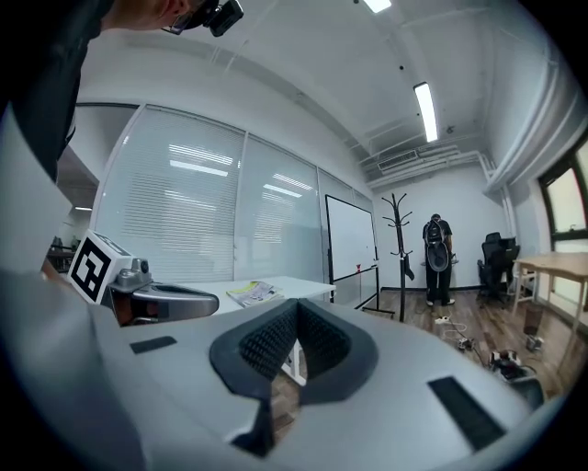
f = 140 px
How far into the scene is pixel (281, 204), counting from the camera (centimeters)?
141.7 centimeters.
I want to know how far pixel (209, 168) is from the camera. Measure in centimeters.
99.6 centimeters.
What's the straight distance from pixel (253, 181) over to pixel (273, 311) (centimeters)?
133.3 centimeters.
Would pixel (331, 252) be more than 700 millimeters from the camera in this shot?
Yes.
